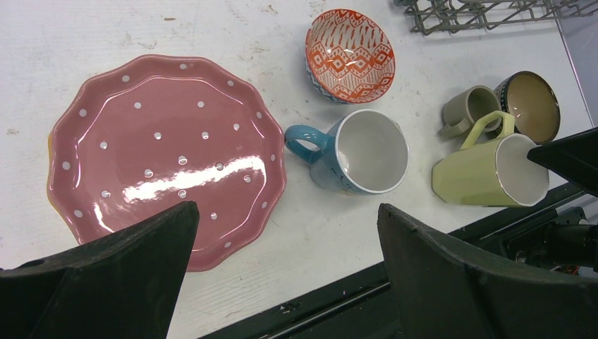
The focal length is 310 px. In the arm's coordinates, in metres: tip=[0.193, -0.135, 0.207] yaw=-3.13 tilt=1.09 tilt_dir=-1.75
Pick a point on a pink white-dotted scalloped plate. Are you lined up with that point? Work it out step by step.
Pink white-dotted scalloped plate: at (167, 137)
Spot straight below the gripper: (238, 216)
Offset right in the picture ~ -0.068 m
Offset up in the picture ~ 0.071 m
Picture right, in the arm's axes = (cos(yaw), sin(yaw)) = (cos(-3.13), sin(-3.13)) = (-1.000, -0.012)
Picture up, in the arm's axes = (-sin(yaw), cos(yaw)) = (0.012, -1.000)
Move = offset right * picture right + offset up * picture up = -0.068 * (-1.000, -0.012) + 0.071 * (0.012, -1.000) = (0.069, -0.070) m
Goal = tip + move = (0.193, -0.135) + (0.069, -0.070) = (0.262, -0.205) m
Distance to move = sqrt(0.069**2 + (-0.070)**2) = 0.098 m
Lined up (within 0.02 m)? 0.098 >= 0.02, so no
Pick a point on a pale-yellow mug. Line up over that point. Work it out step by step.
Pale-yellow mug: at (486, 176)
Spot straight below the gripper: (238, 216)
Offset right in the picture ~ 0.268 m
Offset up in the picture ~ 0.048 m
Picture right, in the arm's axes = (cos(yaw), sin(yaw)) = (cos(-3.13), sin(-3.13)) = (-1.000, -0.012)
Picture up, in the arm's axes = (-sin(yaw), cos(yaw)) = (0.012, -1.000)
Move = offset right * picture right + offset up * picture up = 0.268 * (-1.000, -0.012) + 0.048 * (0.012, -1.000) = (-0.267, -0.051) m
Goal = tip + move = (0.193, -0.135) + (-0.267, -0.051) = (-0.074, -0.186) m
Distance to move = sqrt((-0.267)**2 + (-0.051)**2) = 0.272 m
Lined up to begin with (within 0.02 m)? 0.272 >= 0.02, so no
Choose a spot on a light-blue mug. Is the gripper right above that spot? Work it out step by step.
Light-blue mug: at (357, 162)
Spot straight below the gripper: (238, 216)
Offset right in the picture ~ 0.143 m
Offset up in the picture ~ 0.067 m
Picture right, in the arm's axes = (cos(yaw), sin(yaw)) = (cos(-3.13), sin(-3.13)) = (-1.000, -0.012)
Picture up, in the arm's axes = (-sin(yaw), cos(yaw)) = (0.012, -1.000)
Move = offset right * picture right + offset up * picture up = 0.143 * (-1.000, -0.012) + 0.067 * (0.012, -1.000) = (-0.142, -0.069) m
Goal = tip + move = (0.193, -0.135) + (-0.142, -0.069) = (0.051, -0.204) m
Distance to move = sqrt((-0.142)**2 + (-0.069)**2) = 0.158 m
Lined up (within 0.02 m)? 0.158 >= 0.02, so no
